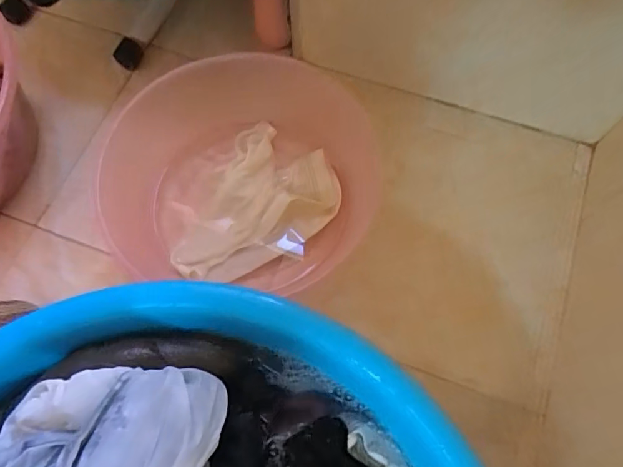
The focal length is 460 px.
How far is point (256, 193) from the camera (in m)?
0.532
